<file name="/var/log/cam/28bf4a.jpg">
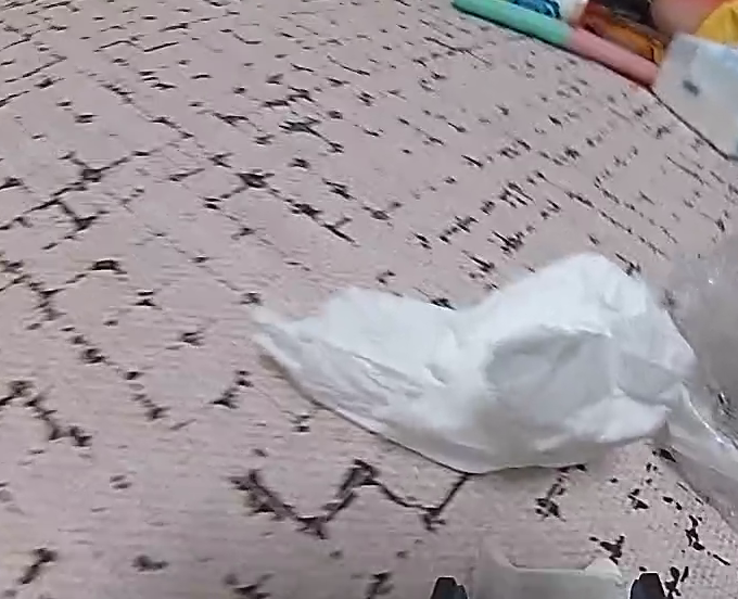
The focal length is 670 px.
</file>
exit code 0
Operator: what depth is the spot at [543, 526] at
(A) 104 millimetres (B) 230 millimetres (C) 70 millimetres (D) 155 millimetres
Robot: D
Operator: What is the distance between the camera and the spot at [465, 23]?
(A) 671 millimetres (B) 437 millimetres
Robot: B
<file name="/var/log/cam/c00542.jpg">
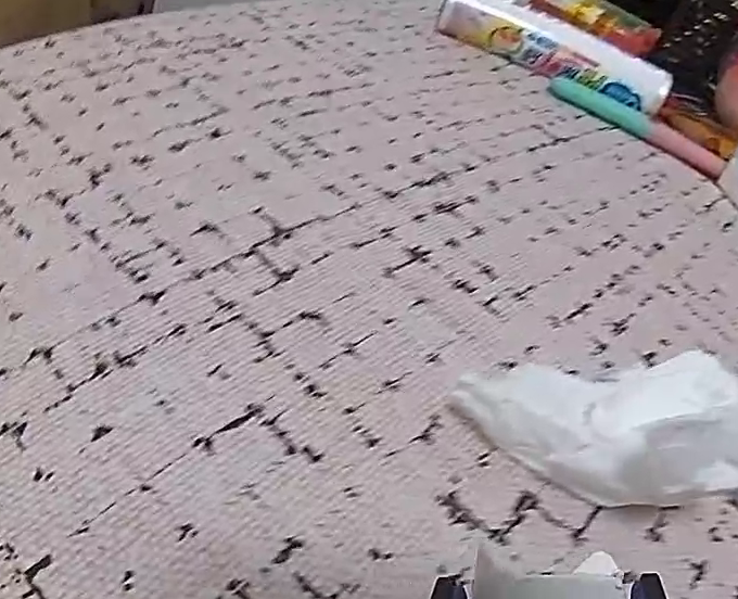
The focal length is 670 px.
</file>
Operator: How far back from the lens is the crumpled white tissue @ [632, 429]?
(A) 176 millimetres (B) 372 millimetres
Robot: A
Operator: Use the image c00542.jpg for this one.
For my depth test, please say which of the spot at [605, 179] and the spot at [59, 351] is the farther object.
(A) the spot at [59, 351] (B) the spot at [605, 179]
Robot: B
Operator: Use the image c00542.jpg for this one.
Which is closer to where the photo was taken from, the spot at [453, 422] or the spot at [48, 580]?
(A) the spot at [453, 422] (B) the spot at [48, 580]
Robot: B
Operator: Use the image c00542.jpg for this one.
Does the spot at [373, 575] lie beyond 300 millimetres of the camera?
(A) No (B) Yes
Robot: A
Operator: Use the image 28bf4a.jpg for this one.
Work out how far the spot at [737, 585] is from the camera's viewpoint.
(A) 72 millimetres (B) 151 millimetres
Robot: B
